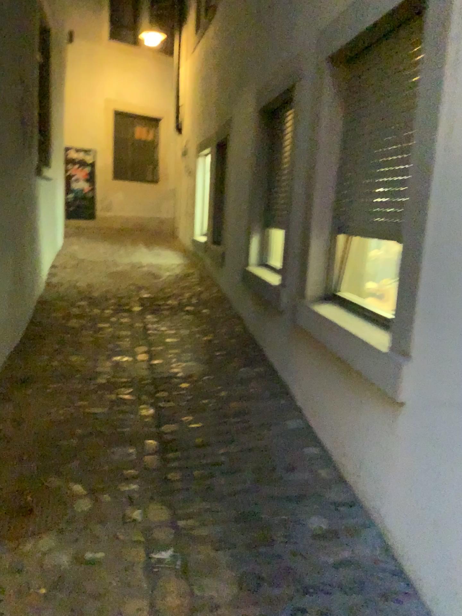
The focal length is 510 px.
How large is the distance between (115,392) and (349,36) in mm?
2099

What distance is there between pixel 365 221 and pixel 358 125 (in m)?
0.44

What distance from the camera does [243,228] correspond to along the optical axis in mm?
4176

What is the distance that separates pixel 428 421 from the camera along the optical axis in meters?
1.48

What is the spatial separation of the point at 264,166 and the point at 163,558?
2.68 metres

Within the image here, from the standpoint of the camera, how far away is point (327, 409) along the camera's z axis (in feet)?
7.35

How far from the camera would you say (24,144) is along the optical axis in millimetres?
3885

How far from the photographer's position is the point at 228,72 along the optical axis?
4.78 meters

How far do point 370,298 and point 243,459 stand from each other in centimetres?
89

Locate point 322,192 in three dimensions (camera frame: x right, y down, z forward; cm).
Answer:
(46, -55, 257)

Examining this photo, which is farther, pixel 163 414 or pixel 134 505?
pixel 163 414

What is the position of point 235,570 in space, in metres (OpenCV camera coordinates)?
(0.02, 0.86, 1.63)

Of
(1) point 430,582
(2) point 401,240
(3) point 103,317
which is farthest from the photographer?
(3) point 103,317

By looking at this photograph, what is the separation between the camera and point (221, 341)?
3.76m

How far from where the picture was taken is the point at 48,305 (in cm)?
437

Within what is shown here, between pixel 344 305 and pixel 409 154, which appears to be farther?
pixel 344 305

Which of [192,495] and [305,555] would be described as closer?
[305,555]

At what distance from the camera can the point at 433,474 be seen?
145cm

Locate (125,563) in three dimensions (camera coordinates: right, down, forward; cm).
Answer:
(-33, 84, 163)

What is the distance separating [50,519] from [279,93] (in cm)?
270

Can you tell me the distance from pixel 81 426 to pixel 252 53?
9.93 ft

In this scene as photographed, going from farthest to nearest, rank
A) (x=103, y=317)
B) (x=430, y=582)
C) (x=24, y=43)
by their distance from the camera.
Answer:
1. (x=103, y=317)
2. (x=24, y=43)
3. (x=430, y=582)

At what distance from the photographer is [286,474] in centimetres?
215
